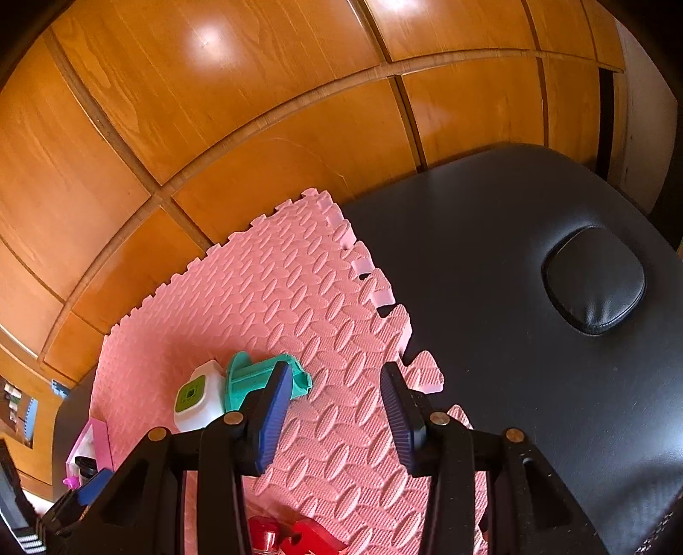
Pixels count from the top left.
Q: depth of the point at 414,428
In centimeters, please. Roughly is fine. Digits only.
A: 7
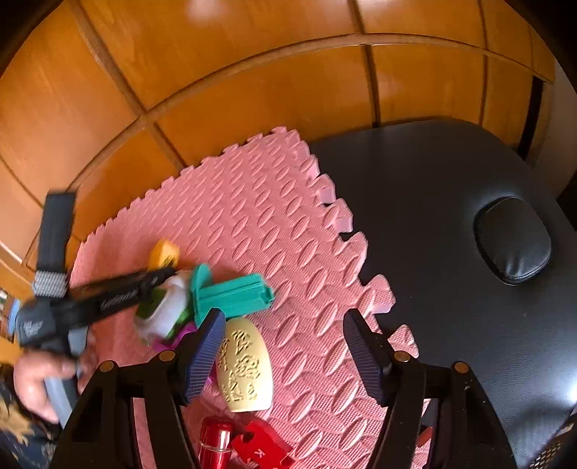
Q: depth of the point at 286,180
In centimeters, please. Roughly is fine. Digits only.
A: 26
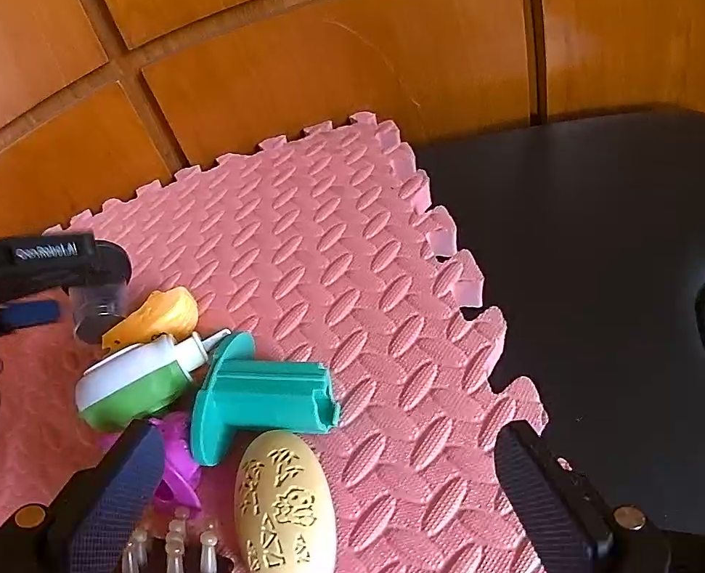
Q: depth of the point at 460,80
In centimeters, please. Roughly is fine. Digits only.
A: 40
